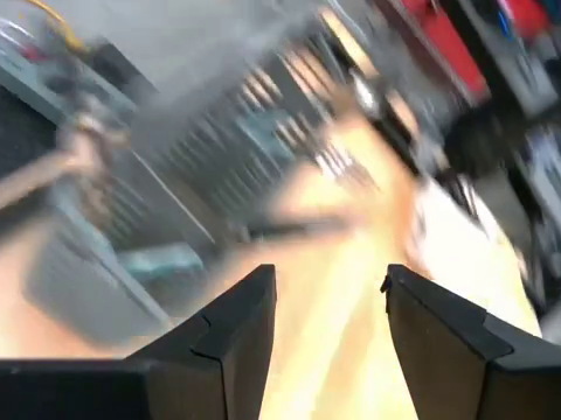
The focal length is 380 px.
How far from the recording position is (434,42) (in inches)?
88.51

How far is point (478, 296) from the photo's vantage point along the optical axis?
59.6 centimetres

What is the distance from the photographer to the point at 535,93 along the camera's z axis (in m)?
1.04

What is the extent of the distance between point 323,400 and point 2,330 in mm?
287

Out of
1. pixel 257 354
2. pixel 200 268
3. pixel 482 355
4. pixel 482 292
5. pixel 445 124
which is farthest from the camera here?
pixel 445 124

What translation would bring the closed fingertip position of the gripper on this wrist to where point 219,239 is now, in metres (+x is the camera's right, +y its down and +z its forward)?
(-0.054, -0.001, 0.131)

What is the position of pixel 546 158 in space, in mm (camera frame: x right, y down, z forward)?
(815, -160, 1108)

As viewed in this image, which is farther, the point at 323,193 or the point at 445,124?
the point at 445,124

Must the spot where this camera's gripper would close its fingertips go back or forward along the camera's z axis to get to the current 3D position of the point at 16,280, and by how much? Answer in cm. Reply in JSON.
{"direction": "forward", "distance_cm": 16.8}

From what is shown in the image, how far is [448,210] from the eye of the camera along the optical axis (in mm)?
650

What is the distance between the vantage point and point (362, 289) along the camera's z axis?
0.49 m

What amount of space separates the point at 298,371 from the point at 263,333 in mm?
331

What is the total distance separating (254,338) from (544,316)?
2.918ft

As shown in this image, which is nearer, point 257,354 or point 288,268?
point 257,354

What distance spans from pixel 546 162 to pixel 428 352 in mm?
1277

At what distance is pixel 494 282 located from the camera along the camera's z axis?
2.063 feet

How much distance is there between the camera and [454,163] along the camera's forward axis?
69.9 cm

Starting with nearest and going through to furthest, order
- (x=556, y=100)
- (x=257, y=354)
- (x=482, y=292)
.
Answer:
1. (x=257, y=354)
2. (x=556, y=100)
3. (x=482, y=292)

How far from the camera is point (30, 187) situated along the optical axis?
0.31 meters

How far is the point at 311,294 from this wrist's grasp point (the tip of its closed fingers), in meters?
0.34

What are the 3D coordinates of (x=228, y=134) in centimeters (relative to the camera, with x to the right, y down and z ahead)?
(-4.2, -6.1, 31.2)

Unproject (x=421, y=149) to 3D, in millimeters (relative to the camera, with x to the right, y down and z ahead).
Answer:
(279, -119, 734)

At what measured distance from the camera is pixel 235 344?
6.3 centimetres

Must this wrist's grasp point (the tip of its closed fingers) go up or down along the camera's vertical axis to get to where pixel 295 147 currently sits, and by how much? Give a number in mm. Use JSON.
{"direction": "up", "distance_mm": 76}

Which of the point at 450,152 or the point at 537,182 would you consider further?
the point at 537,182

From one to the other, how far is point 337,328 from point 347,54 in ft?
1.67

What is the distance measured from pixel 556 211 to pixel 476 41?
0.51 meters
